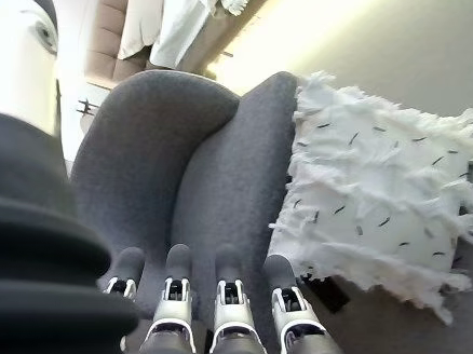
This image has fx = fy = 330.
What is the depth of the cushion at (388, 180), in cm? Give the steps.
Actual size ≈ 35.5 cm
Edges: (362, 289), (406, 109)
Size in the image = sqrt((406 - 362)^2 + (289 - 109)^2) = 185 px
Depth = focal length * actual size / size in the image = 330 * 35.5 / 185 = 63.3 cm
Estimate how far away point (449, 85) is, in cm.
79.9
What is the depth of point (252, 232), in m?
0.713
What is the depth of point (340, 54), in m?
1.174
